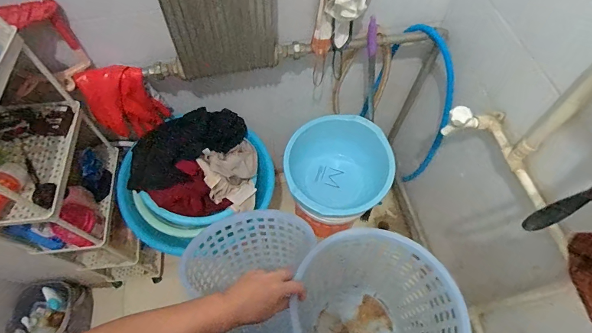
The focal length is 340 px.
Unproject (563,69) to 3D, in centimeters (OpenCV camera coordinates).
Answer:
(49.7, -18.0, 67.2)

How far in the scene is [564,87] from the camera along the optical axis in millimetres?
672

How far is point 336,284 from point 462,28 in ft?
2.377

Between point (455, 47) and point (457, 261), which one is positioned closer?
point (455, 47)

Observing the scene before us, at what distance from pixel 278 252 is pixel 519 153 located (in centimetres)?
57.6

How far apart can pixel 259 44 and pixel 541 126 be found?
63.2cm

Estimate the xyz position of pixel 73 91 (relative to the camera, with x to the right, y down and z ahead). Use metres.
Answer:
(-0.564, -0.189, 0.815)

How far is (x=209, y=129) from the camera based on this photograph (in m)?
1.003

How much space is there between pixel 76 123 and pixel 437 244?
1165 millimetres

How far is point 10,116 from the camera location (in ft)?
2.762

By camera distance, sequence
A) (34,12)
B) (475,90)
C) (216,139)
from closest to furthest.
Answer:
1. (34,12)
2. (475,90)
3. (216,139)

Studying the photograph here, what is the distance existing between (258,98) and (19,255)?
0.834 meters

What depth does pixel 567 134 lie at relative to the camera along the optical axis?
677 millimetres

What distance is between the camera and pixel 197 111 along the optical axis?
98.2 centimetres

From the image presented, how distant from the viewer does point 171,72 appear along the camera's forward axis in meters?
0.870

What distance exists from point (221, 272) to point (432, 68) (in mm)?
846

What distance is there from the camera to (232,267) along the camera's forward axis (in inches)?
30.41

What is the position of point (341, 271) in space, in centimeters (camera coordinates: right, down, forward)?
(10.0, 23.9, 77.5)

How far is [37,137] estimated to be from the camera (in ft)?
2.669

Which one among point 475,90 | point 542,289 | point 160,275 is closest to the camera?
point 542,289

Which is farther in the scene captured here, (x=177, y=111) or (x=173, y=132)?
(x=177, y=111)

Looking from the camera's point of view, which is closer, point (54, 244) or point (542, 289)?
point (542, 289)

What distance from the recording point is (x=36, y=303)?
3.469ft
